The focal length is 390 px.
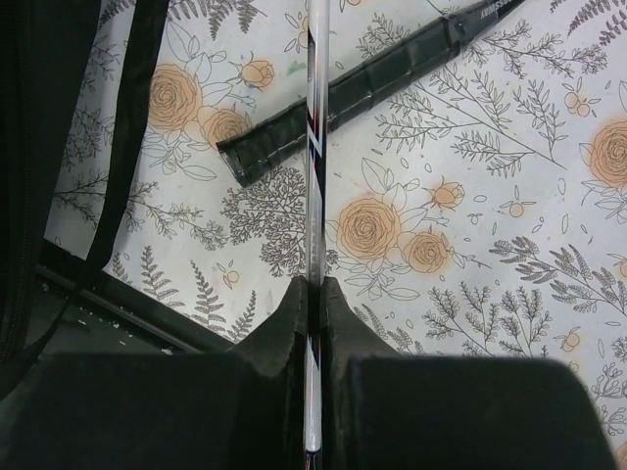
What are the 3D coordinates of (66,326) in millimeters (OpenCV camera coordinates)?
(-161, 56, 243)

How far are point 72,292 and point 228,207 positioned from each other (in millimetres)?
114

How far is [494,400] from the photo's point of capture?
0.031 metres

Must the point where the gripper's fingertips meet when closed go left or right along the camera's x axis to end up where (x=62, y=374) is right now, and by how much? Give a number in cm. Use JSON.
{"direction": "left", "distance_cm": 2.1}

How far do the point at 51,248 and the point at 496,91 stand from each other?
29.6 centimetres

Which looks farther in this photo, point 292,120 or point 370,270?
point 370,270

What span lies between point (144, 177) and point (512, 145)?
23.3 centimetres

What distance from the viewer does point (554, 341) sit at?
259 mm

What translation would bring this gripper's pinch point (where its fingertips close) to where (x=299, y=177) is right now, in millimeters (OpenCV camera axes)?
(-10, -58, 90)

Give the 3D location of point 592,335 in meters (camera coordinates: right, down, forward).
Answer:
(0.188, 0.066, 0.259)

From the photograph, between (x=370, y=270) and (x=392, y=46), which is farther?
(x=370, y=270)

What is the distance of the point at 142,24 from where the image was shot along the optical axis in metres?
0.225

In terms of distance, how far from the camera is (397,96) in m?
0.237

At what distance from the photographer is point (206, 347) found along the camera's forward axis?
0.818 feet

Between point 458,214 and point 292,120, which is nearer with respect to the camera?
point 292,120

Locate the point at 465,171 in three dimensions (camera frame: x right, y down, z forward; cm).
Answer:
(9.5, -4.3, 24.4)

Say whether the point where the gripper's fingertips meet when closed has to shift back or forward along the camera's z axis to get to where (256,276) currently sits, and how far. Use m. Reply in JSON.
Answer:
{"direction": "forward", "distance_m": 0.096}

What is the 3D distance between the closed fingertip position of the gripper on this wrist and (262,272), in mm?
102

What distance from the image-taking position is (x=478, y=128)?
0.241 metres

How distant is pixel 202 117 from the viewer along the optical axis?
0.233m

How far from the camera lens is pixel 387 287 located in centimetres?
25.0

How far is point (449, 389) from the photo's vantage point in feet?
0.106

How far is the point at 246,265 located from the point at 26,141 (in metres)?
0.131

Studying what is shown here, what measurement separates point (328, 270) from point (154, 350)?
0.408 feet

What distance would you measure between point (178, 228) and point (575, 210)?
257 millimetres
